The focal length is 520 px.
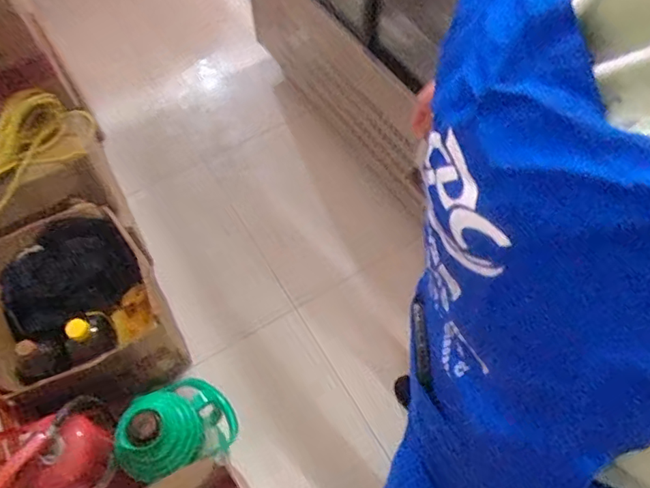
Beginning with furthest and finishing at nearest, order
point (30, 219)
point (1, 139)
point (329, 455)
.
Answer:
point (329, 455) → point (30, 219) → point (1, 139)

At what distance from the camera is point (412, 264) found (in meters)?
1.973

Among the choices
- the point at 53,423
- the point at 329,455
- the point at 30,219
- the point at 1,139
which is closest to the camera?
the point at 53,423

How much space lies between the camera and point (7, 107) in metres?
1.031

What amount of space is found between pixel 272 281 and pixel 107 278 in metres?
0.578

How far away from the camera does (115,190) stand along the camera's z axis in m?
1.431

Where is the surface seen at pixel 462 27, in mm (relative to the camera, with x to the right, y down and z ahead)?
(70, -111, 262)

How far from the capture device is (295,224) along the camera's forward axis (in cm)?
174.6

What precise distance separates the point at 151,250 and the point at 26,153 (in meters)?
0.457

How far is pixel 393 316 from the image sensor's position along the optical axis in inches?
70.13

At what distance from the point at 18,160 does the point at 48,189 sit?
87 mm

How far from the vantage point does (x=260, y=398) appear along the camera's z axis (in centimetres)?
148.7

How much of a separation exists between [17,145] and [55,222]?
0.181 meters

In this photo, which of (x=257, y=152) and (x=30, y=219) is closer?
(x=30, y=219)

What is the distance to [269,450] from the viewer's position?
126.5cm

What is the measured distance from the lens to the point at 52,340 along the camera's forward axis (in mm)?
1103

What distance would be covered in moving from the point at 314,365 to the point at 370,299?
0.353m

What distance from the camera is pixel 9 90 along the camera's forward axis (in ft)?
3.533

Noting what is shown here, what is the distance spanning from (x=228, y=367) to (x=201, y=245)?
41.4 cm

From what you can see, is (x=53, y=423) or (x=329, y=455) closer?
(x=53, y=423)

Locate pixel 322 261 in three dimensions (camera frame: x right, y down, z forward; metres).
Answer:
(-0.009, 0.058, 1.805)

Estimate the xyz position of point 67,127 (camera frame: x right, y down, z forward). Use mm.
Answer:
(-602, -272, 1208)

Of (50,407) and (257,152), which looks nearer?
(50,407)
